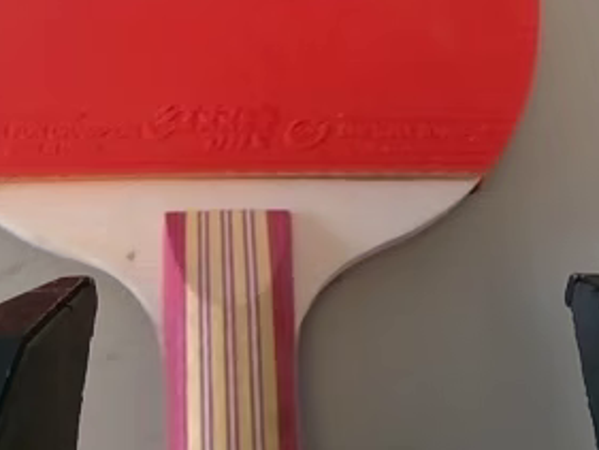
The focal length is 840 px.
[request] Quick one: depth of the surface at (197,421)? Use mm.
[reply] 142 mm
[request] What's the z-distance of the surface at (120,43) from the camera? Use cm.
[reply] 18.0 cm
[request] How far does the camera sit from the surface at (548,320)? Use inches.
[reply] 7.4 in
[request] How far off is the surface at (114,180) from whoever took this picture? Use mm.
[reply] 171 mm
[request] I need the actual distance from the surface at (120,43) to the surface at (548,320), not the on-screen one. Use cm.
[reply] 11.1 cm
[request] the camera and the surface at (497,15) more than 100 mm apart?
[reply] Yes
